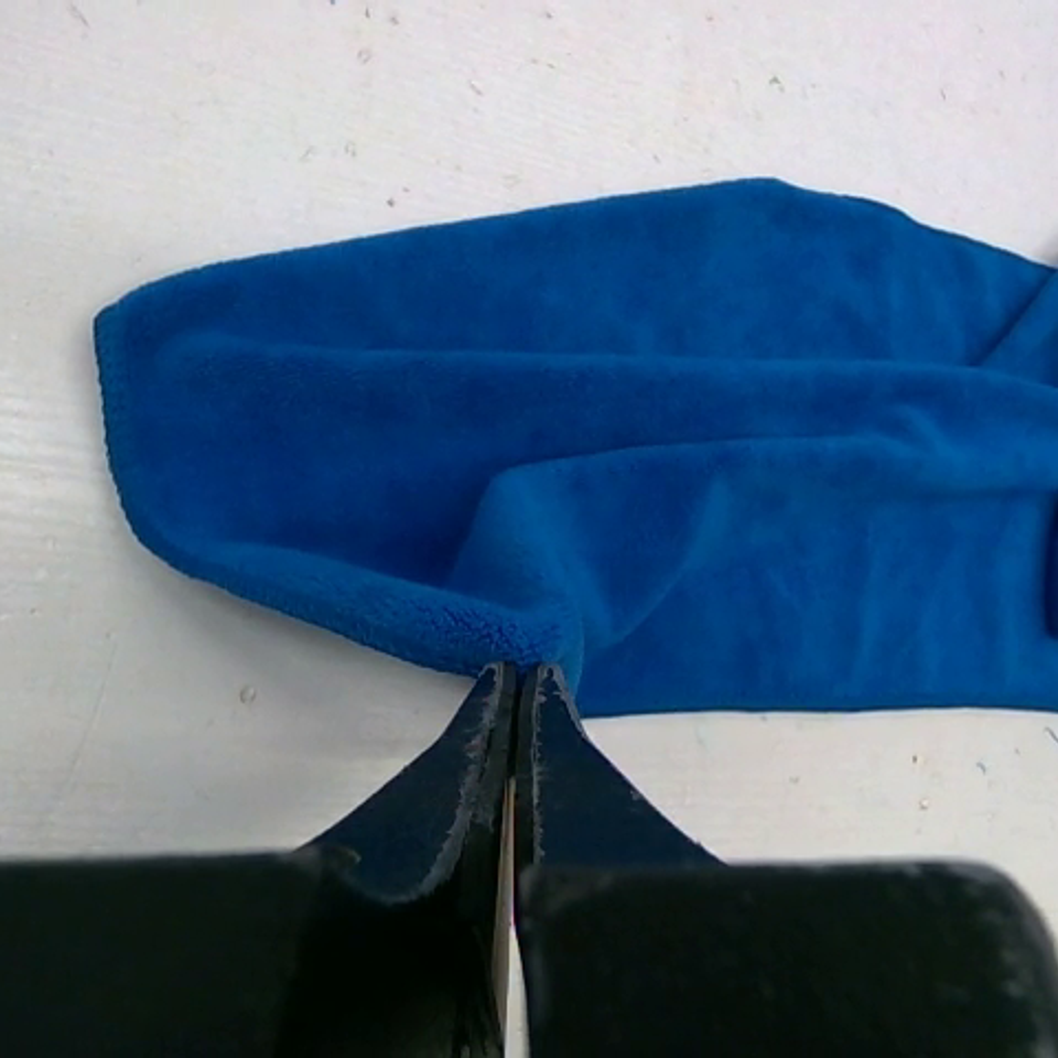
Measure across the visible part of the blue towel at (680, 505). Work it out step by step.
Physical size ≈ 16.9 cm
Endpoints: (675, 708), (688, 190)
Apparent size = √((688 - 675)² + (708 - 190)²) = 518 px
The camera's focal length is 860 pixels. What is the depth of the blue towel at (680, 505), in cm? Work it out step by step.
Distance = focal length × physical size / apparent size = 860 × 16.9 / 518 = 28.1 cm
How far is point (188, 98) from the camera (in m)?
0.23
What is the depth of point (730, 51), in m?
0.31
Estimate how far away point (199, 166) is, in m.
0.23
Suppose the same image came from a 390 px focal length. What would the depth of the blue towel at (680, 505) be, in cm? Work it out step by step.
Distance = focal length × physical size / apparent size = 390 × 16.9 / 518 = 12.7 cm
